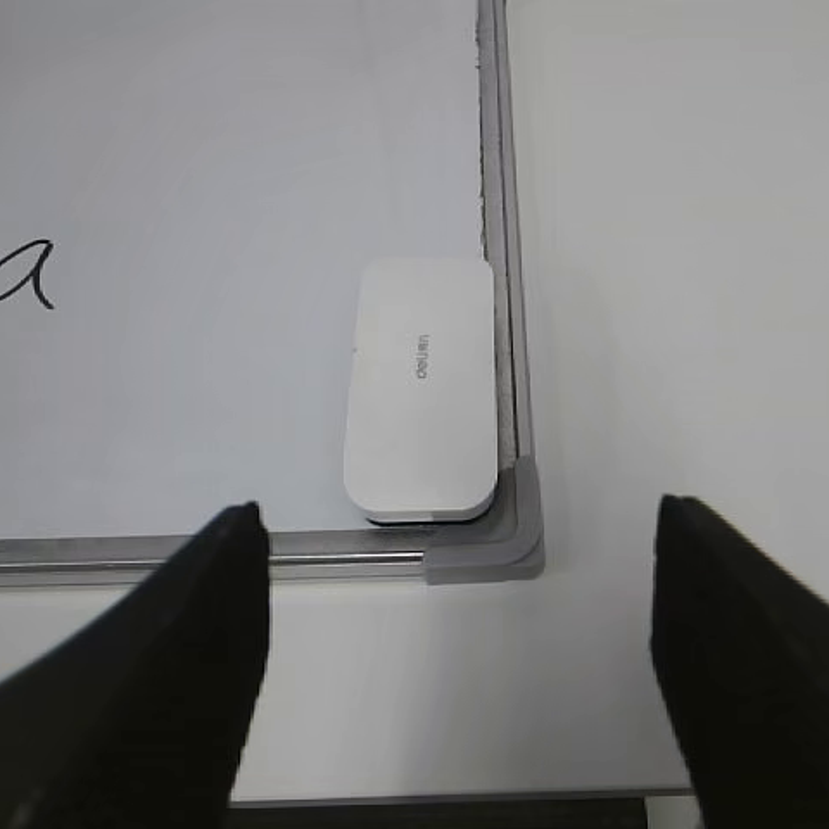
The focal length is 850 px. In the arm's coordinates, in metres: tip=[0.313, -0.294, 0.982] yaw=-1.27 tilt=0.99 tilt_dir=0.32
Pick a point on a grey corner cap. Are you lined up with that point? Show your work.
Grey corner cap: at (496, 546)
Going straight down, the gripper lands at: (469, 773)
Gap right in the picture ~ 0.012 m
Gap up in the picture ~ 0.077 m
Picture right, in the arm's axes = (cos(yaw), sin(yaw)) = (cos(-1.27), sin(-1.27)) = (0.296, -0.955)
Picture up, in the arm's axes = (-sin(yaw), cos(yaw)) = (0.955, 0.296)
Move = gap right * picture right + gap up * picture up = 0.012 * (0.296, -0.955) + 0.077 * (0.955, 0.296) = (0.077, 0.011) m
Goal = tip + move = (0.313, -0.294) + (0.077, 0.011) = (0.390, -0.283) m
Length of the move = sqrt(0.077**2 + 0.011**2) = 0.078 m
Lined up (within 0.02 m)? 0.078 >= 0.02, so no
